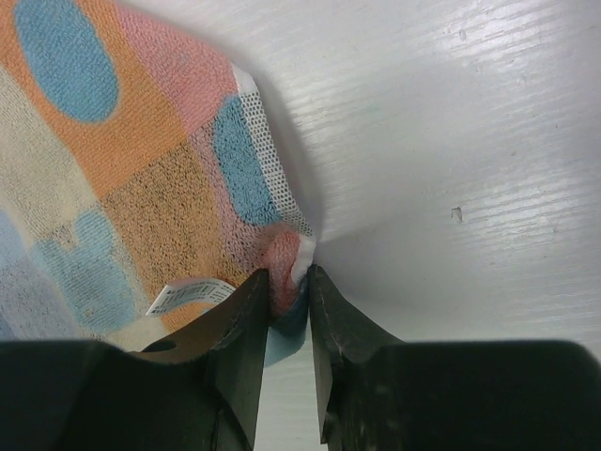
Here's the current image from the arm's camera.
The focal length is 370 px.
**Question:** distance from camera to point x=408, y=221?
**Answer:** 12.9 centimeters.

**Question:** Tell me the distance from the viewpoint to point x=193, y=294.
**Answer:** 15.8 centimeters.

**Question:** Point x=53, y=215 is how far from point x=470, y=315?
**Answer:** 18.7 centimeters.

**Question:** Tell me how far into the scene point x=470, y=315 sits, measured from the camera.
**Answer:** 13.3 centimeters.

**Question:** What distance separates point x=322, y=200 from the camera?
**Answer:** 13.6 centimeters.

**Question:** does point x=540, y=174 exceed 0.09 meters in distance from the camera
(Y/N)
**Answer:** Y.

